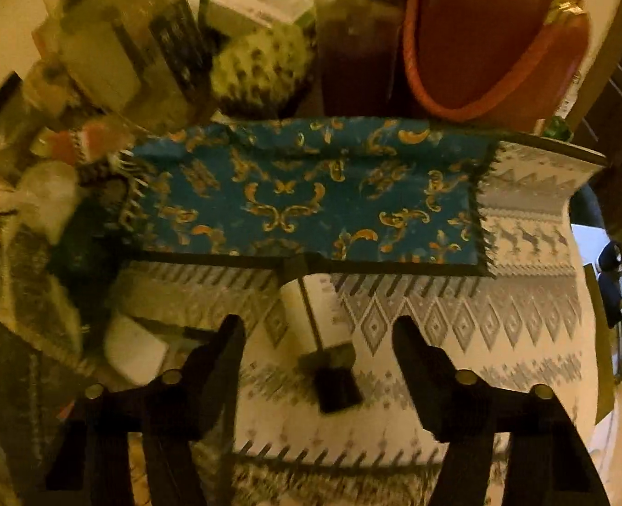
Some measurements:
1. how far away is the surface at <371, 377> from the camera in this shot
around 12.6 centimeters
2. Identify the one closer to the camera: the surface at <323, 319> or the surface at <236, 207>.
the surface at <323, 319>
3. Report the point-to-point distance between the surface at <323, 319> and the surface at <236, 207>.
around 9.1 centimeters
4. how far away is the surface at <142, 338> from the camera in this shot
around 14.2 centimeters
5. Give the 3D distance separating the surface at <484, 275> and the surface at <142, 338>.
around 20.2 centimeters
6. Depth comparison between the surface at <233, 202> and the surface at <484, 275>: which is farther?
the surface at <233, 202>
7. Where along the depth axis is the surface at <197, 214>, counting from the camera?
around 16.9 centimeters
